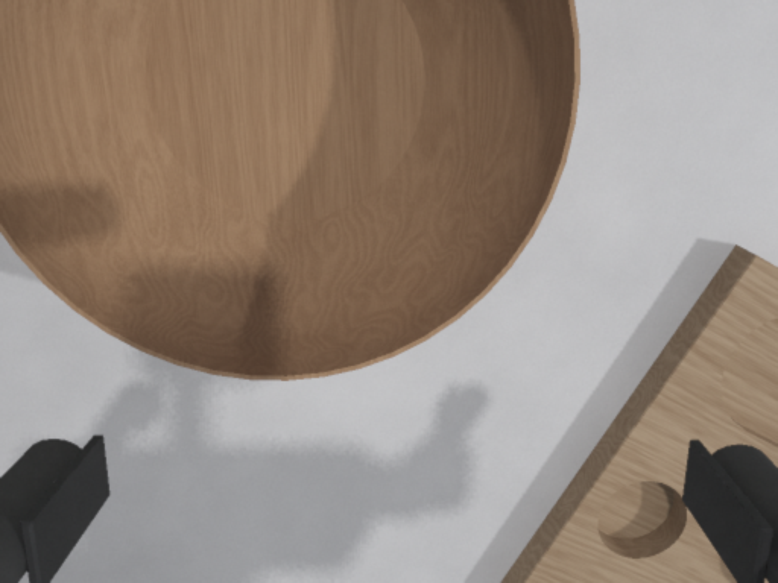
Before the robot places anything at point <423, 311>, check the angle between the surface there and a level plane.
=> About 79°.
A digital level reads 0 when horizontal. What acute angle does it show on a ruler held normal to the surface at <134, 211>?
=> About 45°.
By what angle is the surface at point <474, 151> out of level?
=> About 46°.
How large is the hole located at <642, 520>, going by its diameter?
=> About 0.034 m.
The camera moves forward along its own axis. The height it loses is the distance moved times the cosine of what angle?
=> About 18°.
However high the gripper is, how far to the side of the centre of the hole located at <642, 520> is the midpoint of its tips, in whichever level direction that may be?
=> About 0.141 m.
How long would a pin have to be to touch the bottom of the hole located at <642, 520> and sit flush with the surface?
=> About 0.013 m.
